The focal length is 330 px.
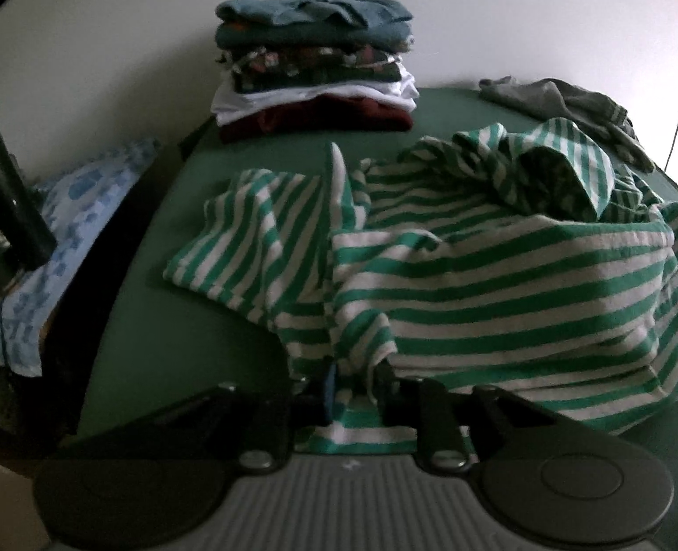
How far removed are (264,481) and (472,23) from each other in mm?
703

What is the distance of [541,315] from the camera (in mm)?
154

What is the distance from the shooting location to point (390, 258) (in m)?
0.199

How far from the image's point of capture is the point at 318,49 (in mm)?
311

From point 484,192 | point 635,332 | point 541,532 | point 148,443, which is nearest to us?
point 541,532

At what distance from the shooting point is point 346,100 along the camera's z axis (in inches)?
14.14

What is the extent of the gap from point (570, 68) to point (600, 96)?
0.615 ft

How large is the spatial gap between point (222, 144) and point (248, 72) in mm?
118

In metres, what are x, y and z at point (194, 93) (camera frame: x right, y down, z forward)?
(-0.283, -0.352, 0.520)

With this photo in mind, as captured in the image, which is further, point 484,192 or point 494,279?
point 484,192

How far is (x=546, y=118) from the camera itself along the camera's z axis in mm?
445

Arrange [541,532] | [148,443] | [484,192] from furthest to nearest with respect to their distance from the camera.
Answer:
[484,192] > [148,443] > [541,532]

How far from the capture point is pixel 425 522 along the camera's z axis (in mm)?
44

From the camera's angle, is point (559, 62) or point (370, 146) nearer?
point (370, 146)

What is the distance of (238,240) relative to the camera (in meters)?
0.255

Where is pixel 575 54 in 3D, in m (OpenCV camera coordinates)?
(0.516, -0.504, 0.461)

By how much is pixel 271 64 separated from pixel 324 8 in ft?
0.299

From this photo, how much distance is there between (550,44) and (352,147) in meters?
0.556

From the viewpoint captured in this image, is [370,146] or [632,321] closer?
[632,321]

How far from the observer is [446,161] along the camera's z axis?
26.9 cm

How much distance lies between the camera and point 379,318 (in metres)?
0.169

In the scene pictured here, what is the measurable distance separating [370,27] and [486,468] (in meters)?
0.393

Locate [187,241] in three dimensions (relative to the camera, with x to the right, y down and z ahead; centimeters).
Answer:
(-13.5, -3.1, 27.1)
